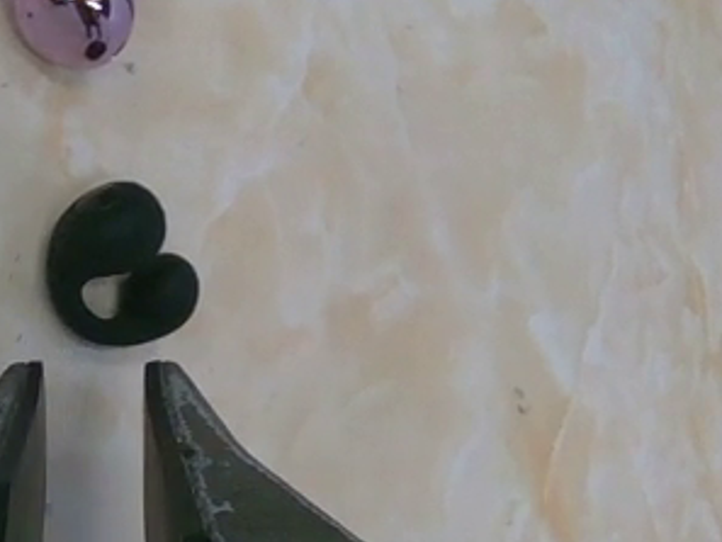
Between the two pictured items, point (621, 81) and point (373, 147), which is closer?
point (373, 147)

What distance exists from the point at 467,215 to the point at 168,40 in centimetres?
9.1

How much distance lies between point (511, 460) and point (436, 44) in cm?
9.6

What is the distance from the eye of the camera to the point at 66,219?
0.517ft

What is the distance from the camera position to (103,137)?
0.168 metres

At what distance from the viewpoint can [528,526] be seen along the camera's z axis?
0.259 metres

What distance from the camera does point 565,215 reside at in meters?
0.280

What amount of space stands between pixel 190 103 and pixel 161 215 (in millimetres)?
29

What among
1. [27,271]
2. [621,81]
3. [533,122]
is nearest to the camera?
[27,271]

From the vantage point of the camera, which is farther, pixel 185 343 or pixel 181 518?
pixel 185 343

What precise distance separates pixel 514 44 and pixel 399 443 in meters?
0.103

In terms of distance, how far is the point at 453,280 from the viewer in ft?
0.790

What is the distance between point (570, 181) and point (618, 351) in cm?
4.8

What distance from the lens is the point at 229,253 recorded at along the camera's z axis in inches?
7.44

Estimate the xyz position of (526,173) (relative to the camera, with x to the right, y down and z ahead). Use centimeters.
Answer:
(3.8, -2.3, 26.6)

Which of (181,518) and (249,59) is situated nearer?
(181,518)

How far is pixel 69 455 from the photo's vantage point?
160 mm

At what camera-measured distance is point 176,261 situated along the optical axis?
0.168 meters

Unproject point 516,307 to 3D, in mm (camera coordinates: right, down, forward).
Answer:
(35, 8, 260)

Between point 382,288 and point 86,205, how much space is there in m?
0.080

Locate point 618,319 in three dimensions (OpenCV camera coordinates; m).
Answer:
(0.065, 0.012, 0.297)

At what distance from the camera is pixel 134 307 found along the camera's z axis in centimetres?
16.6

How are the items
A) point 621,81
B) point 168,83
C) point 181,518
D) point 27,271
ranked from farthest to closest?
point 621,81, point 168,83, point 27,271, point 181,518
